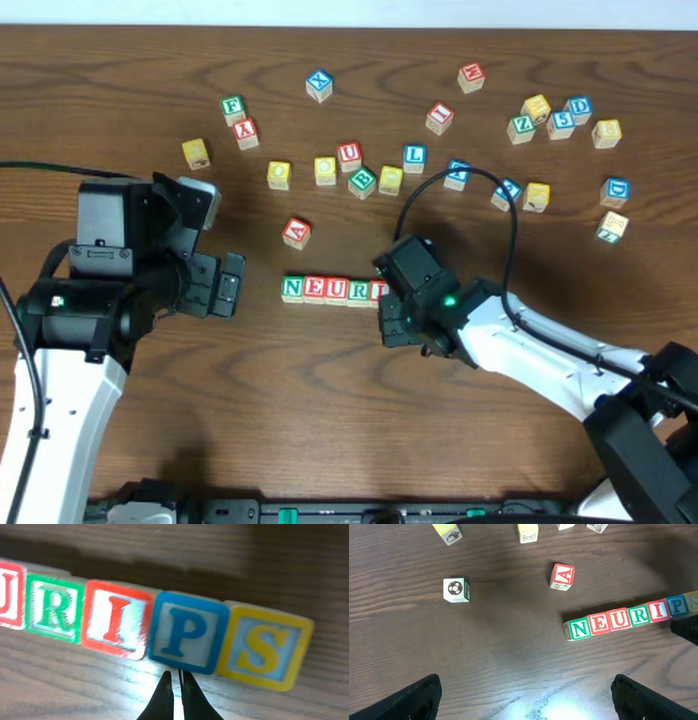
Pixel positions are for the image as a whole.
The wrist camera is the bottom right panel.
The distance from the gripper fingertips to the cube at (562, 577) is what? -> roughly 201 millimetres
